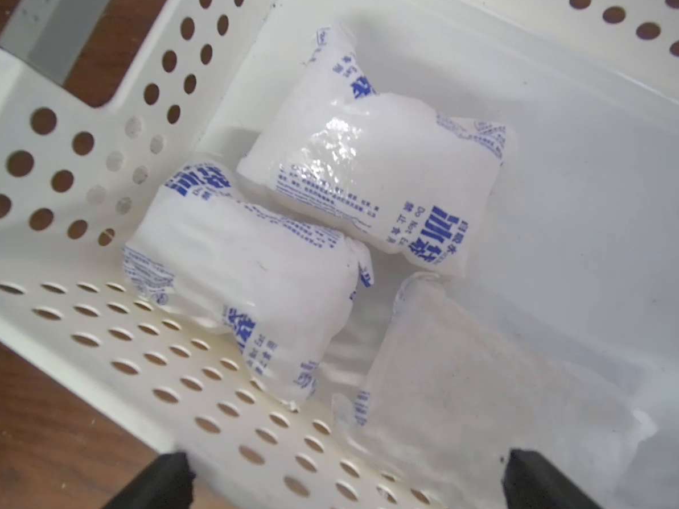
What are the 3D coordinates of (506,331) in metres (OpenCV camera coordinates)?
(0.074, 0.032, 0.171)

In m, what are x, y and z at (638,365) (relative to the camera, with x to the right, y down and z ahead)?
(0.130, 0.045, 0.168)

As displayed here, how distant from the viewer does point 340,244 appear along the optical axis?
0.149 metres

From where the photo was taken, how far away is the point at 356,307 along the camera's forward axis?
0.179 m

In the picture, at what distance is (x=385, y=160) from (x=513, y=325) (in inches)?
3.53

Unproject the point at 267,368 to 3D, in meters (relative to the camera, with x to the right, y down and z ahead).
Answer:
(-0.026, 0.039, 0.140)

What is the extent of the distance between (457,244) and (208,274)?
0.098m

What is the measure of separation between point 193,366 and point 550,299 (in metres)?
0.152

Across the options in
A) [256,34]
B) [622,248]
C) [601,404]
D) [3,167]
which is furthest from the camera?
[256,34]

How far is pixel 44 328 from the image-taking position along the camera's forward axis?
0.108 m

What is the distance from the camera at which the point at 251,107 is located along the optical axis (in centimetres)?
19.5

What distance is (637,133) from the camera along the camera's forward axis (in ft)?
0.593

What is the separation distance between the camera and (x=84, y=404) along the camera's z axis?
0.597 ft

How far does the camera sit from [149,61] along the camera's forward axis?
0.497ft

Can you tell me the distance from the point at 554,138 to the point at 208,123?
168mm

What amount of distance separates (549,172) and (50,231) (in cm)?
21.1

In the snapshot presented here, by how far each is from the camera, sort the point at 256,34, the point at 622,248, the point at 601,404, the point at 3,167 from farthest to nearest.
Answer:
the point at 256,34, the point at 622,248, the point at 601,404, the point at 3,167

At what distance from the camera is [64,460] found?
0.589ft

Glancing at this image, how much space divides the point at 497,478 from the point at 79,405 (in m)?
0.191

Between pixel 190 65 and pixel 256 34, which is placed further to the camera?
pixel 256 34

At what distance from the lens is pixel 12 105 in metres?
0.114

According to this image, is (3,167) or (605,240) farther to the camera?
(605,240)
